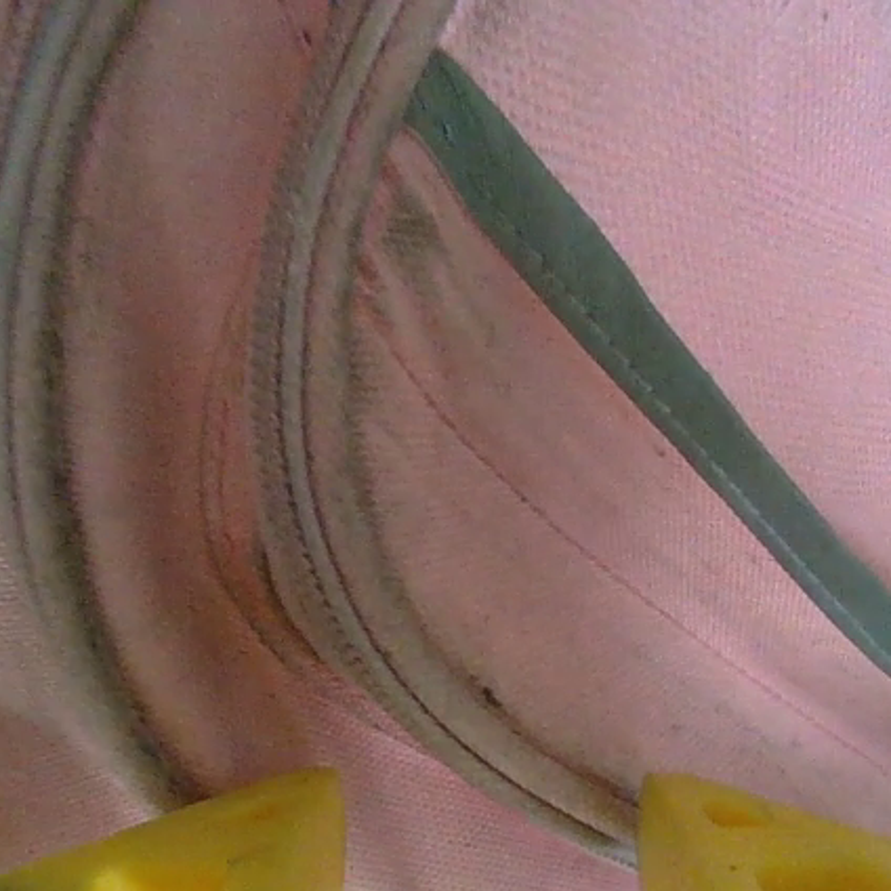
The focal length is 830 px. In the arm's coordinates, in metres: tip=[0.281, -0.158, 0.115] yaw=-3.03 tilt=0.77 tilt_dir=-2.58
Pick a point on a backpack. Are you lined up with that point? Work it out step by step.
Backpack: at (648, 419)
Where the gripper would land if lowered straight down: (386, 752)
Gap right in the picture: about 0.042 m
Gap up in the picture: about 0.042 m
Picture right, in the arm's axes = (cos(yaw), sin(yaw)) = (cos(-3.03), sin(-3.03)) = (-0.994, -0.111)
Picture up, in the arm's axes = (-sin(yaw), cos(yaw)) = (0.111, -0.994)
Move = gap right * picture right + gap up * picture up = 0.042 * (-0.994, -0.111) + 0.042 * (0.111, -0.994) = (-0.037, -0.046) m
Target = tip + move = (0.281, -0.158) + (-0.037, -0.046) = (0.244, -0.204) m
Distance to move = sqrt((-0.037)^2 + (-0.046)^2) = 0.059 m
Lined up (within 0.02 m)? 0.059 >= 0.02, so no
